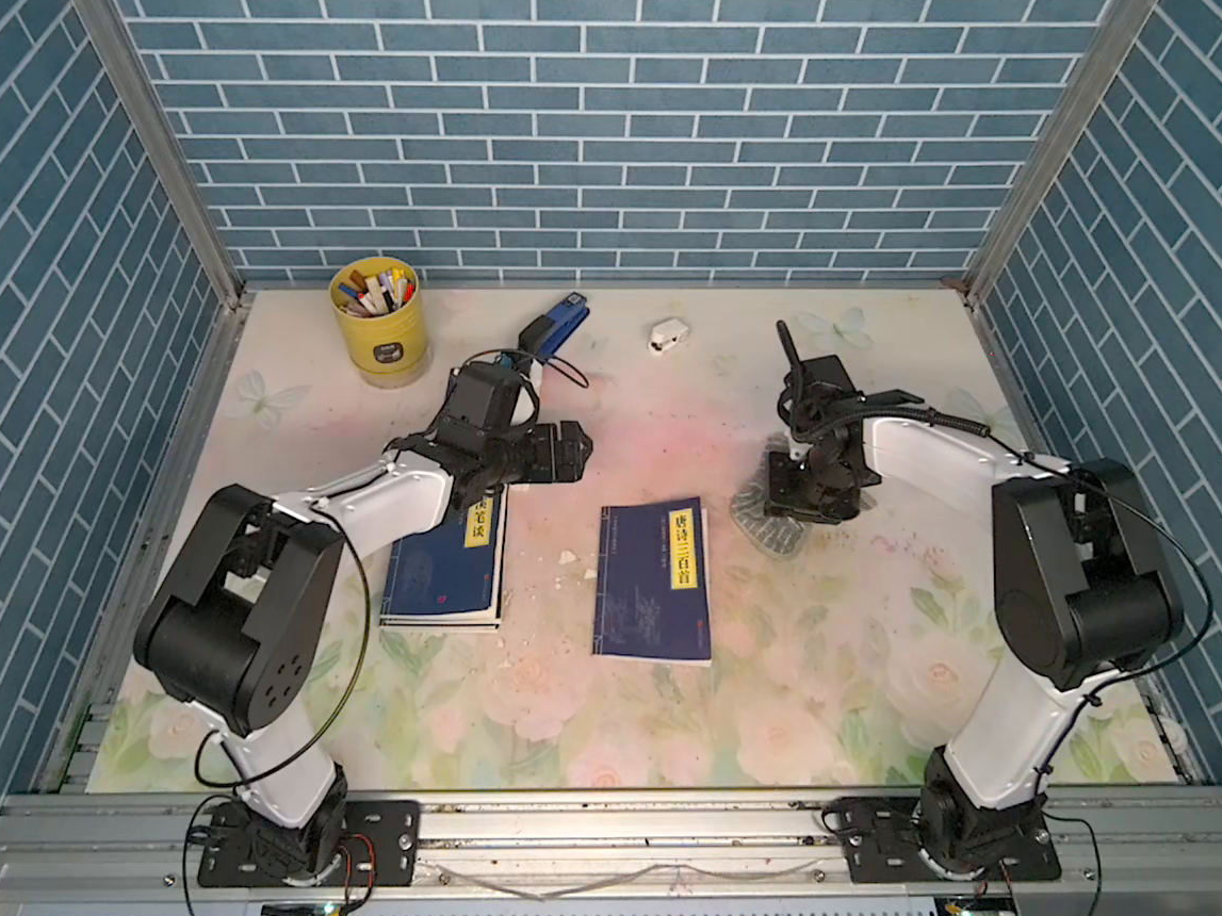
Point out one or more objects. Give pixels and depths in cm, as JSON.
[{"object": "small white stapler", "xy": [665, 334], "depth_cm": 113.5}, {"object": "aluminium base rail", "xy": [31, 845], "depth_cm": 76.9}, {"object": "yellow pen cup", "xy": [376, 300], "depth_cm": 105.0}]
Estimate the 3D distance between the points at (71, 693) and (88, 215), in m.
0.544
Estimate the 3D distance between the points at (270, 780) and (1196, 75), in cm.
111.2
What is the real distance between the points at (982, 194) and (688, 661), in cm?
78.8
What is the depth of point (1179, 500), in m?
0.861
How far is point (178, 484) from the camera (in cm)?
103.4
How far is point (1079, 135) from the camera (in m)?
1.033
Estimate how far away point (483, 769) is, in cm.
80.1
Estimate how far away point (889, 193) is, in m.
1.140
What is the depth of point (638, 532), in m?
0.956
